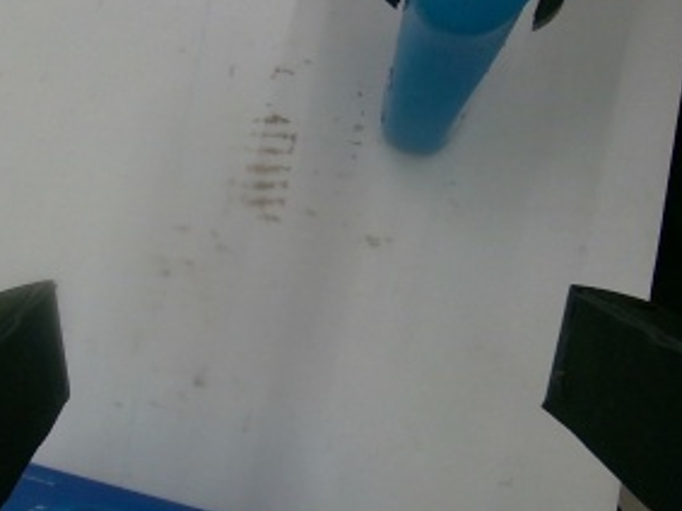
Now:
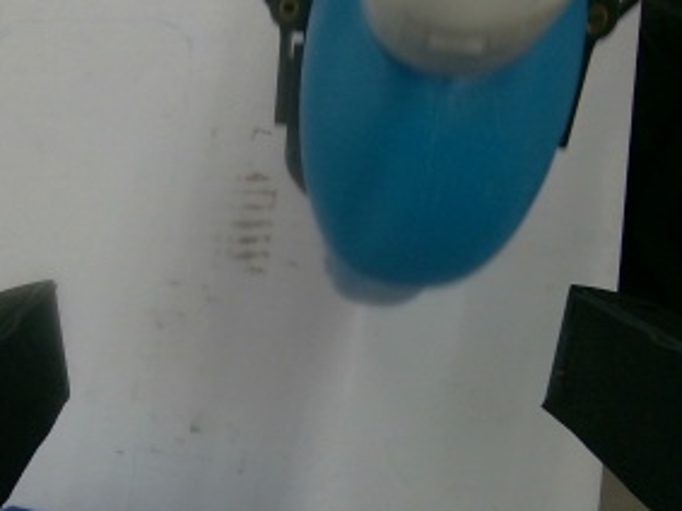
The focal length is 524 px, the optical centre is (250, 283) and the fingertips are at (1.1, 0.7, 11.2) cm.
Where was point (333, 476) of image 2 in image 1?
[340, 436]
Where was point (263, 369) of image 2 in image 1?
[273, 322]
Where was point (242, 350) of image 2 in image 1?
[251, 302]
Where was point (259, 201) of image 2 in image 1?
[277, 145]
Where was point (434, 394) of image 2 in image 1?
[451, 353]
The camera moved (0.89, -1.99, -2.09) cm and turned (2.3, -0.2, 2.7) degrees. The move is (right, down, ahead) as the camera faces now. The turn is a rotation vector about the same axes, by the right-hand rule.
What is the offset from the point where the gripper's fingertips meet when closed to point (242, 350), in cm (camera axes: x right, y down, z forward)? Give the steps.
In image 1: (251, 302)
Lens distortion: small
Corrected for the turn = (251, 302) rotated by (-2.3, 0.2, -2.7) degrees = (254, 323)
Parallax in y = 323 - 350 = -27 px
Pixels from centre = 323 - 283 = 40 px
Depth = (focal length * move down - pixels from centre * move ahead) / parallax = (524 * (-1.99) - 40 * (-2.09)) / (-27) = (-1042.76 - (-83.6)) / (-27) = -959.16 / (-27) = 35.5 cm
Right of the camera = (x - centre x) * depth / focal length = (242 - 250) * 35.5 / 524 = -0.5 cm
Down from the camera = (y - centre y) * depth / focal length = (350 - 283) * 35.5 / 524 = 4.5 cm
Offset = (right, down, depth) - fingertips = (-0.5, 4.5, 35.5) - (1.1, 0.7, 11.2) = (-1.6, 3.8, 24.3) cm
Is that point where the fingertips would close? no
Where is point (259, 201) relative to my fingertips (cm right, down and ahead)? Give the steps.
In image 1: (277, 145)
Lens distortion: small
Corrected for the turn = (277, 145) rotated by (-2.3, 0.2, -2.7) degrees = (273, 166)
Parallax in y = 166 - 201 = -35 px
Pixels from centre = 166 - 283 = -117 px
Depth = (focal length * move down - pixels from centre * move ahead) / parallax = (524 * (-1.99) - (-117) * (-2.09)) / (-35) = (-1042.76 - 244.53) / (-35) = -1287.29 / (-35) = 36.8 cm
Right of the camera = (x - centre x) * depth / focal length = (259 - 250) * 36.8 / 524 = 0.6 cm
Down from the camera = (y - centre y) * depth / focal length = (201 - 283) * 36.8 / 524 = -5.8 cm
Offset = (right, down, depth) - fingertips = (0.6, -5.8, 36.8) - (1.1, 0.7, 11.2) = (-0.5, -6.5, 25.6) cm
Is that point where the fingertips would close? no
